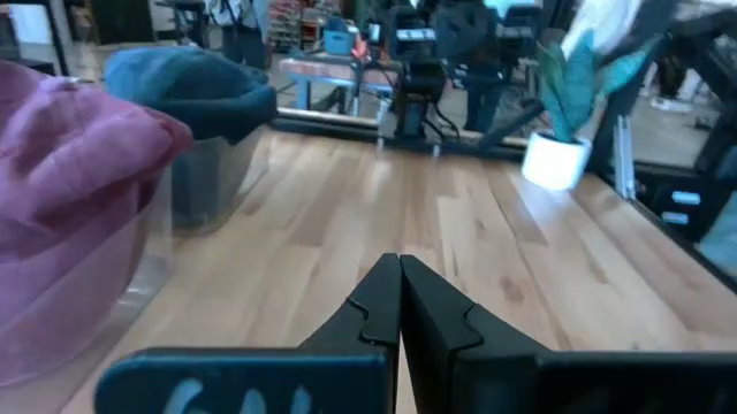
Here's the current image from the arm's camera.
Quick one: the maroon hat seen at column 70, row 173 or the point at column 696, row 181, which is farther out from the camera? The point at column 696, row 181
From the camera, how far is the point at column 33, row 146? 8.5 inches
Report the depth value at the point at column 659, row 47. 23.6 inches
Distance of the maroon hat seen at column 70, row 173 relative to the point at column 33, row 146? 0.9 inches
